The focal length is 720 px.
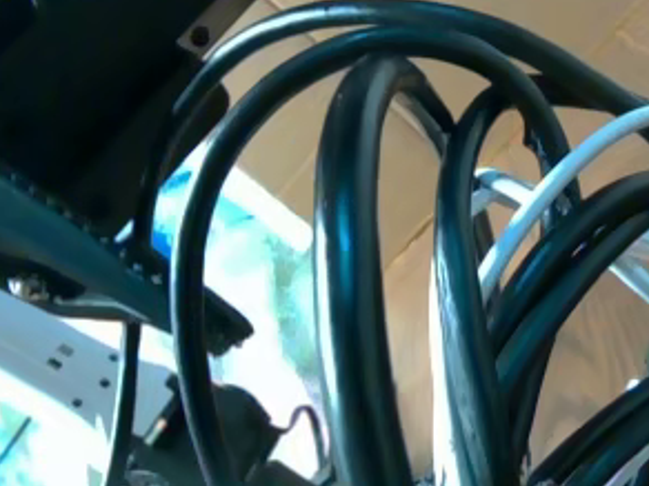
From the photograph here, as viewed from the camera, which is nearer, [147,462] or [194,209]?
[194,209]

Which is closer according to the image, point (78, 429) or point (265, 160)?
point (78, 429)

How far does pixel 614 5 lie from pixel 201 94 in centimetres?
82.7

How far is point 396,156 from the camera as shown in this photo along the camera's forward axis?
982 millimetres

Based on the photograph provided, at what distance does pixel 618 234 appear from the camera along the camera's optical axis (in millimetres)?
110

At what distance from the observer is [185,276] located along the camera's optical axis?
0.392 feet

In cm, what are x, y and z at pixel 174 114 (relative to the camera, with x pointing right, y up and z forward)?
(-3.5, 3.1, 18.9)

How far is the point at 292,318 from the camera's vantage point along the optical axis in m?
1.099

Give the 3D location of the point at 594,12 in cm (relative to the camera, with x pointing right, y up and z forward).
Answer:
(33.6, 29.0, 87.1)

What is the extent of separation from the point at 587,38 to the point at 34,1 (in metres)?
0.836

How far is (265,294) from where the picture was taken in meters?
1.092

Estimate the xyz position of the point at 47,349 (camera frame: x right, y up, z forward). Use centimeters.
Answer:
(-16.0, -6.4, 46.2)

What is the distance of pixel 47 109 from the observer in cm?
18.4

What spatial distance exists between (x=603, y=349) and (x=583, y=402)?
40 mm

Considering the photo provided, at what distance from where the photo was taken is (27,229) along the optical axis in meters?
0.135

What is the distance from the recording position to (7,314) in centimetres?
46.2

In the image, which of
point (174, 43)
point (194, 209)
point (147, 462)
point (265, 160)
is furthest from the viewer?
point (265, 160)

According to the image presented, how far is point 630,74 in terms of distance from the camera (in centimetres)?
70.9

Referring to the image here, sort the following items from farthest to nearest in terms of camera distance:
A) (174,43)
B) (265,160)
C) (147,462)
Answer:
(265,160) > (147,462) > (174,43)

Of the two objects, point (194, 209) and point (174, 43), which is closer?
point (194, 209)

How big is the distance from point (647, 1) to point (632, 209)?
2.815ft

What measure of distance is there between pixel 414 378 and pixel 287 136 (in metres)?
0.449

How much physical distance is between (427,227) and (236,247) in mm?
277
